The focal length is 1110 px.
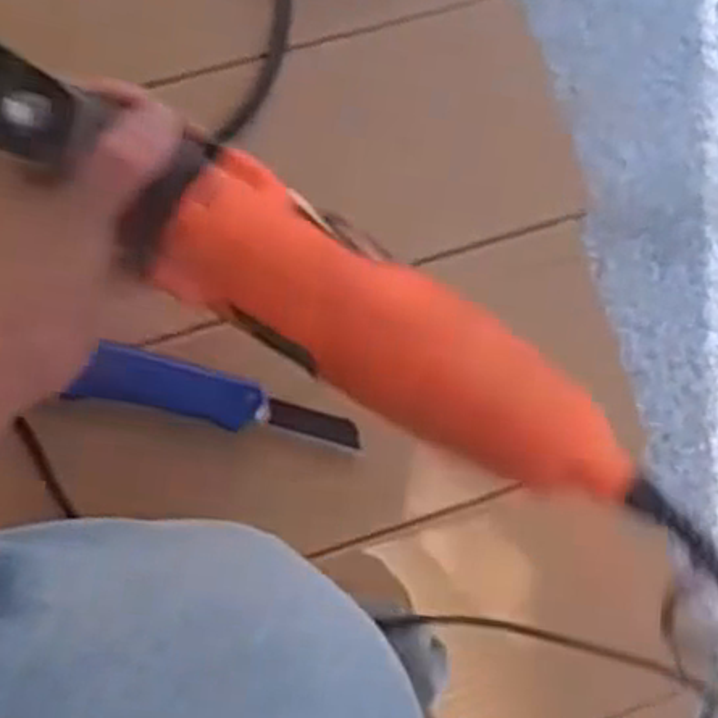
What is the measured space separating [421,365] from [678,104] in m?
0.414

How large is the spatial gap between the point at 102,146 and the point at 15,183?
3.9 centimetres

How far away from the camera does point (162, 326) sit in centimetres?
65.2

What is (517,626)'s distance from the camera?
669mm

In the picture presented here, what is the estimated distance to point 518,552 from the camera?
672mm

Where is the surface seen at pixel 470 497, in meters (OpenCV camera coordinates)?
(0.069, 0.085, 0.677)

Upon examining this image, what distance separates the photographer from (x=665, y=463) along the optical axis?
28.59 inches

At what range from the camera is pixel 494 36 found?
70.7cm

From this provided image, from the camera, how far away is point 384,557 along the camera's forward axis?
0.678 m

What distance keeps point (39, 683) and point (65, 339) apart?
30.2 centimetres

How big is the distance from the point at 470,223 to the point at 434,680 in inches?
10.76

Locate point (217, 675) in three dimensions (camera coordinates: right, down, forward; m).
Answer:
(-0.024, 0.054, 0.192)

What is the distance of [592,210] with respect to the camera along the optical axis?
0.727 m

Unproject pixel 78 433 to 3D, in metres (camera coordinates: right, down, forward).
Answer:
(-0.161, 0.043, 0.651)

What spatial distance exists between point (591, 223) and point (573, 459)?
0.351m

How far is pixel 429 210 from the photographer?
691 mm

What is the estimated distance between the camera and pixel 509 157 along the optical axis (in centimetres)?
69.4
